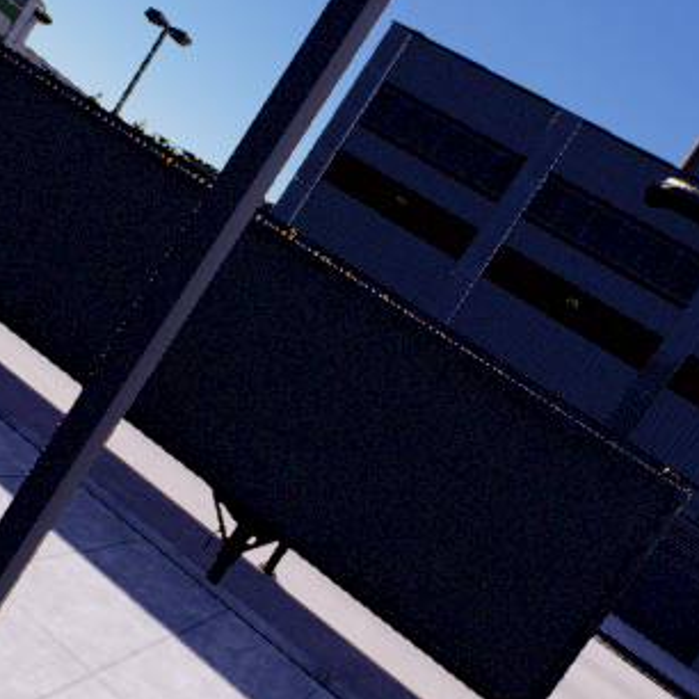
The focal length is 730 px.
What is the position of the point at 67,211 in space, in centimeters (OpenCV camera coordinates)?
(-341, -164, 893)

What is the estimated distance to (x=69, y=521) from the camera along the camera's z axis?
7366 millimetres

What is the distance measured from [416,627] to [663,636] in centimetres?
2271

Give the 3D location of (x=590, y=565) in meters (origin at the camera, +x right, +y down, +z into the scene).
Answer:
(2.31, 2.09, 6.92)

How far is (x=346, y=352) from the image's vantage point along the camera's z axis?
7819 mm

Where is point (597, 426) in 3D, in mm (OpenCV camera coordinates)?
(2423, 770, 7126)

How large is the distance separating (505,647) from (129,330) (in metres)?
5.26

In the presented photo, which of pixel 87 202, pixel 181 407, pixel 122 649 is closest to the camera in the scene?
pixel 122 649

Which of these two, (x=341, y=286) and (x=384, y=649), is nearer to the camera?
(x=341, y=286)

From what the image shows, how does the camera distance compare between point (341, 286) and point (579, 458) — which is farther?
point (341, 286)

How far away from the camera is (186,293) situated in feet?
11.6

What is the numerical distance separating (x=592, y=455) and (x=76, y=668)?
16.1 ft

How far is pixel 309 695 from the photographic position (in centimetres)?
701

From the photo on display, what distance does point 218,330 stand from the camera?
27.0 feet

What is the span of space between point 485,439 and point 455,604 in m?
1.67

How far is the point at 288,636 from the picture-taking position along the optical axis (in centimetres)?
865

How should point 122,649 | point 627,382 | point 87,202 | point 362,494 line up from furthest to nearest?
point 627,382 → point 87,202 → point 362,494 → point 122,649

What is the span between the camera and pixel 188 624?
688 cm

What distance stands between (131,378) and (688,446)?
2652 centimetres

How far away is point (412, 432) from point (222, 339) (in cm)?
238

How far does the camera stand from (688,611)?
84.5 ft

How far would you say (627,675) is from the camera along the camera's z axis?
61.7 feet
